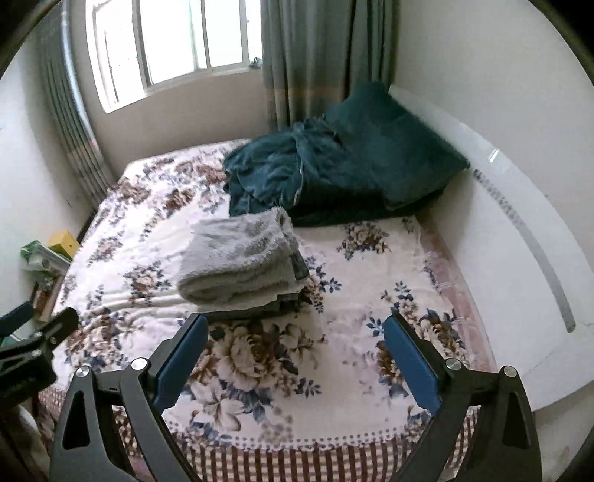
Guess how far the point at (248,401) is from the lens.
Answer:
43.8 cm
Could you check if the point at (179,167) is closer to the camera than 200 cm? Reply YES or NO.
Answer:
YES
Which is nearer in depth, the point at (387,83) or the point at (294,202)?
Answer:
the point at (294,202)
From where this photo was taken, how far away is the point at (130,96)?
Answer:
112.2 cm
